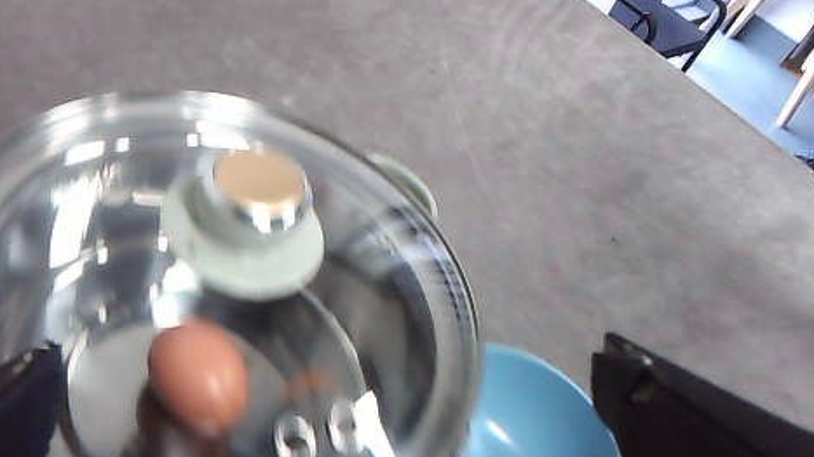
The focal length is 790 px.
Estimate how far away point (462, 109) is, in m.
0.765
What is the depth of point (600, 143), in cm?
79.6
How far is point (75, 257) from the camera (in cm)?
40.4
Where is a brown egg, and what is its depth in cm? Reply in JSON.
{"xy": [197, 367], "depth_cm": 37.7}
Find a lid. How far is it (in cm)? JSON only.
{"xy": [122, 220], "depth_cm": 41.6}
